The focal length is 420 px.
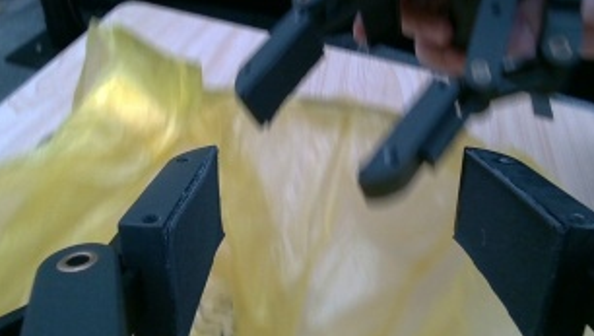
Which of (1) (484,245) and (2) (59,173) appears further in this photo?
(2) (59,173)

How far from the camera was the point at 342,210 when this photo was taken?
1.118 ft

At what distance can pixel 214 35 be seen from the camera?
19.24 inches

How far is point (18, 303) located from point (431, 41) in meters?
0.288

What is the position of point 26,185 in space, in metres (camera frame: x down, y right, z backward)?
(0.013, -0.208, -0.323)

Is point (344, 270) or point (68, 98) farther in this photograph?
point (68, 98)

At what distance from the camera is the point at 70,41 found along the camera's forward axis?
1.426 metres

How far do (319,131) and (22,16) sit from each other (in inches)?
67.04

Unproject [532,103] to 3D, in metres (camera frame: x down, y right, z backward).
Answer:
(-0.072, 0.266, -0.468)

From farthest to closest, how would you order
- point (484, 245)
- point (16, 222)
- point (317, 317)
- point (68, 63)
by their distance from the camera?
point (68, 63), point (16, 222), point (317, 317), point (484, 245)

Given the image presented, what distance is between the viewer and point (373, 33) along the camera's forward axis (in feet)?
0.634

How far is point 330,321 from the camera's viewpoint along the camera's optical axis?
27.9cm

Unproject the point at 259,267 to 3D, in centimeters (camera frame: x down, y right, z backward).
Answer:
(7.0, -2.7, -29.9)

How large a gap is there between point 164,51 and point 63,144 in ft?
0.534

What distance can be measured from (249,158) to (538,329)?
307mm

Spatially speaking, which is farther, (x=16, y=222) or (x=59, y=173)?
(x=59, y=173)

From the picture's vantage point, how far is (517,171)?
0.088 meters

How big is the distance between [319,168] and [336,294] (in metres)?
0.116

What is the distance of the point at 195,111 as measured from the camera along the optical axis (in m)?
0.383

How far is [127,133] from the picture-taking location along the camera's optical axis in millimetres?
357

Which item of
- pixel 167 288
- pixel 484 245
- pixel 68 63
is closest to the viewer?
pixel 167 288

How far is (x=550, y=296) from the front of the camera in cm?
7.1

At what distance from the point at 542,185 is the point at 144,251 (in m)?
0.075
